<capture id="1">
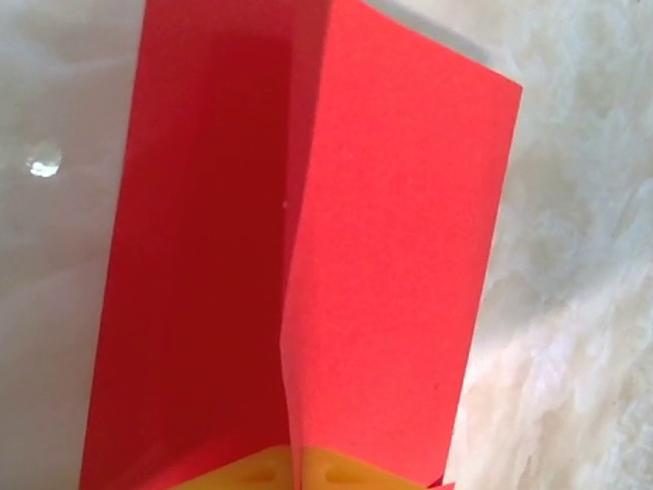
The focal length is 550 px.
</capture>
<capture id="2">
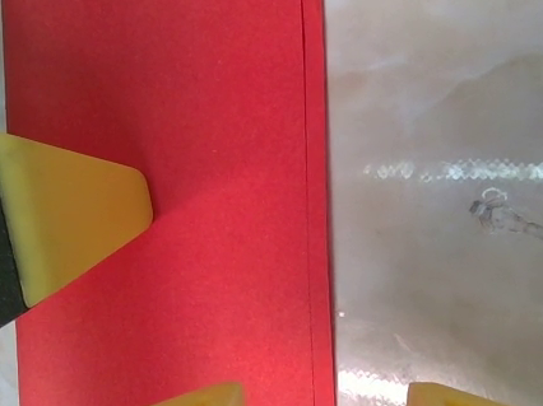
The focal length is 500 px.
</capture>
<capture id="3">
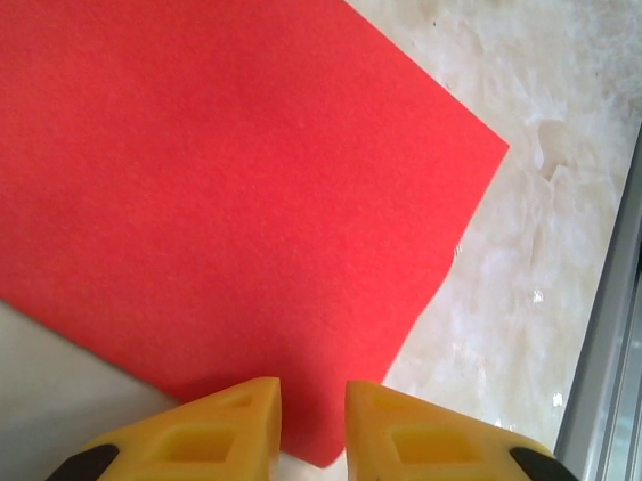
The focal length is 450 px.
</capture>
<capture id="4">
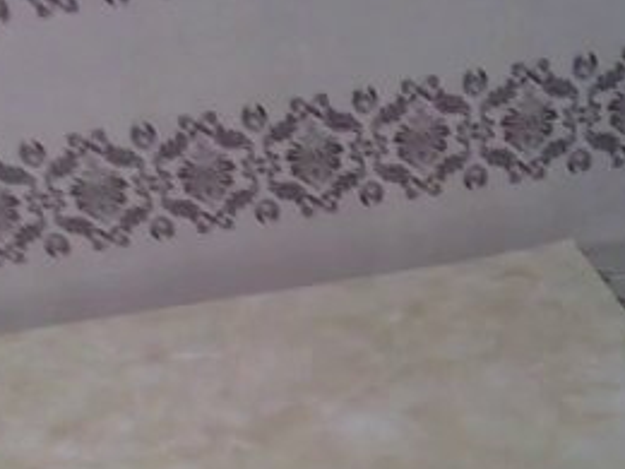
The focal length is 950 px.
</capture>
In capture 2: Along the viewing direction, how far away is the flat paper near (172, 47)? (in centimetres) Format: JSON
{"estimate_cm": 14.6}
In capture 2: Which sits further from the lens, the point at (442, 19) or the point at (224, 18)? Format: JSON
{"estimate": "point at (224, 18)"}
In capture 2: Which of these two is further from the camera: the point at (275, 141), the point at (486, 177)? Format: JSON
{"estimate": "point at (275, 141)"}
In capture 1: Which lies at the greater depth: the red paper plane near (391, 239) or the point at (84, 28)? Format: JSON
{"estimate": "red paper plane near (391, 239)"}
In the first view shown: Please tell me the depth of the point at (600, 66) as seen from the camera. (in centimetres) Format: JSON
{"estimate_cm": 18.9}
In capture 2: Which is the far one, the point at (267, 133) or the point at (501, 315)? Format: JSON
{"estimate": "point at (267, 133)"}
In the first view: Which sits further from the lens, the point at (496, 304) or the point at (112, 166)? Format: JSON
{"estimate": "point at (496, 304)"}
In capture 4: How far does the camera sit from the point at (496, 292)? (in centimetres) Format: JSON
{"estimate_cm": 51.3}
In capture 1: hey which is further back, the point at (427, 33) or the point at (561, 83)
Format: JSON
{"estimate": "point at (561, 83)"}
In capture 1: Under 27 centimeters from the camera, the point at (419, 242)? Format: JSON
{"estimate": true}
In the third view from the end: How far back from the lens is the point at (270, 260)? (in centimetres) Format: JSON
{"estimate_cm": 13.0}
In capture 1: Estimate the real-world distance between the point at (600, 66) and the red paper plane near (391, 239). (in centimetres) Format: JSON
{"estimate_cm": 11.2}
